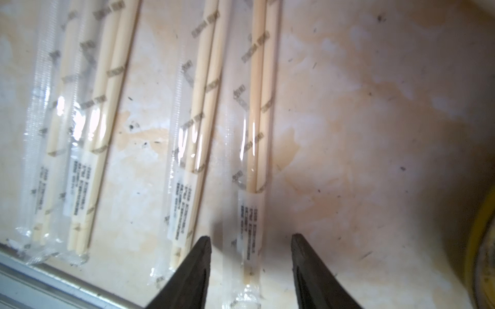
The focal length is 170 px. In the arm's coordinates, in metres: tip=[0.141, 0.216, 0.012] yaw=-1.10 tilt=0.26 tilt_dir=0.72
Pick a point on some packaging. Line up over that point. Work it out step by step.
Packaging: pixel (86, 29)
Where the gripper would land: (250, 245)
Offset right in the image ≈ -0.073 m
Offset up in the image ≈ 0.103 m
Image right, in the arm's axes = (cos(yaw), sin(yaw)) = (cos(-1.10), sin(-1.10)) = (0.454, -0.891)
Image up, in the arm's axes = (-sin(yaw), cos(yaw)) = (0.891, 0.454)
Move = offset right * image right + offset up * image up = -0.073 * (0.454, -0.891) + 0.103 * (0.891, 0.454) = (0.059, 0.112) m
Goal = tip + move = (0.141, 0.216) + (0.059, 0.112) = (0.200, 0.328) m
Length of the move = sqrt(0.059^2 + 0.112^2) = 0.127 m
Lined up before the move (within 0.02 m)? 0.127 >= 0.02, so no
